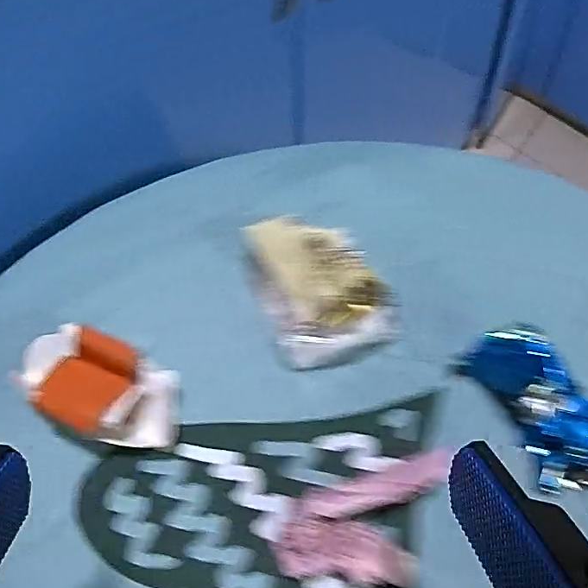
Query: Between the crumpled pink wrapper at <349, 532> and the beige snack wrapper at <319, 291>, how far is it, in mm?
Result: 103 mm.
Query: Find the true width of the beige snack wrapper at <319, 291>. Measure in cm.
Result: 5.3 cm.
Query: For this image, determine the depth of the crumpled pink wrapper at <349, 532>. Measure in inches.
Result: 7.2 in.
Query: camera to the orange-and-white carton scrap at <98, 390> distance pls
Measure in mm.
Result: 203 mm.
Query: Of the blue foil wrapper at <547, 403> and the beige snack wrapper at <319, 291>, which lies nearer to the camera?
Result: The blue foil wrapper.
